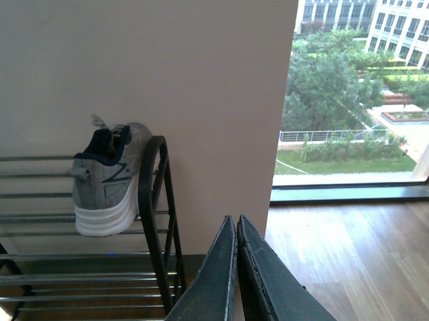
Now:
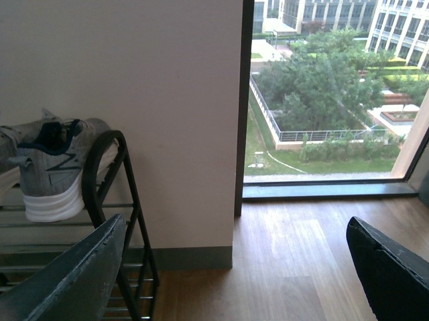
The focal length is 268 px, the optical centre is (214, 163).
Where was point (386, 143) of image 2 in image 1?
[387, 143]
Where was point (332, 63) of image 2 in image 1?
[333, 63]
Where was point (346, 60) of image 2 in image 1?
[347, 60]
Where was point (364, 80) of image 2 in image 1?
[363, 80]
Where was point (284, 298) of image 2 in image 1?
hidden
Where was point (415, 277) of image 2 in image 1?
on the gripper
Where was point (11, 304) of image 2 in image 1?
on the gripper
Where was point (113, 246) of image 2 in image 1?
on the gripper
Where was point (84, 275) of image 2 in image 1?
on the gripper
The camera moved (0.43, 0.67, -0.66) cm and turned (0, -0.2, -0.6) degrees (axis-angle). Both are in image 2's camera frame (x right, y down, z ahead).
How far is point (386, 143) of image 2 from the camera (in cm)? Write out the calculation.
Match in image 1: (387, 143)
Lens distortion: small
Corrected for the turn = (387, 143) rotated by (0, 0.2, 0.6) degrees = (389, 145)
Shift in x = 389 − 386 = 3 px, too small to triangulate
Depth ≈ 105.8 cm
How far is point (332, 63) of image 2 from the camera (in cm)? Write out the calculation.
Match in image 1: (333, 63)
Lens distortion: small
Corrected for the turn = (333, 63) rotated by (0, 0.2, 0.6) degrees = (335, 64)
Shift in x = 335 − 332 = 3 px, too small to triangulate
Depth ≈ 86.6 cm
